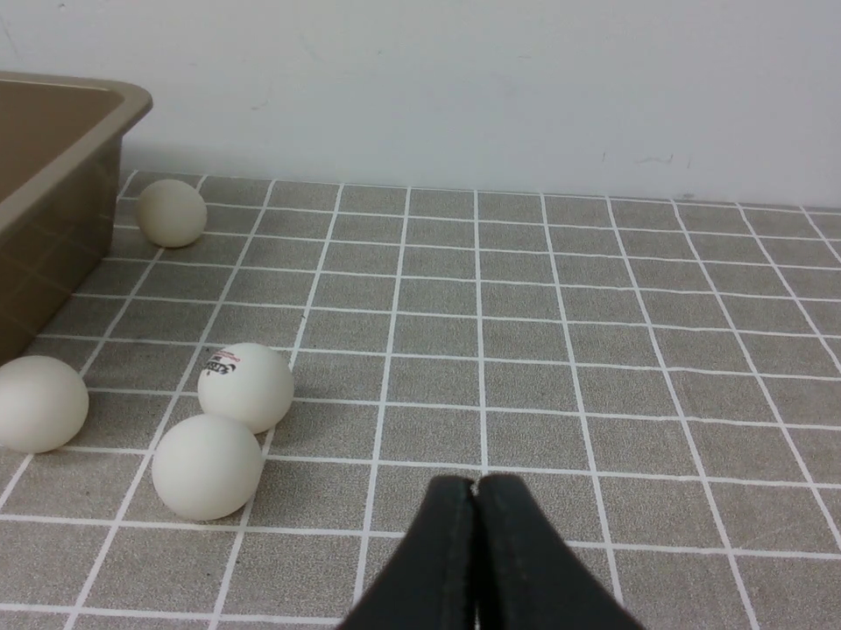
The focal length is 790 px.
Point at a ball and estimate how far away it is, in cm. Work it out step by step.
Location: (34, 392)
Endpoints: (11, 449), (56, 359)
Size in pixels = √((56 − 11)² + (449 − 359)²) = 101 px
Real size ≈ 4.0 cm
Distance from the camera = focal length × real size / size in pixels = 790 × 4.0 / 101 = 31.3 cm
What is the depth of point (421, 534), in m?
0.096
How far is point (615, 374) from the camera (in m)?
0.413
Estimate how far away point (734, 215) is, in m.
0.576
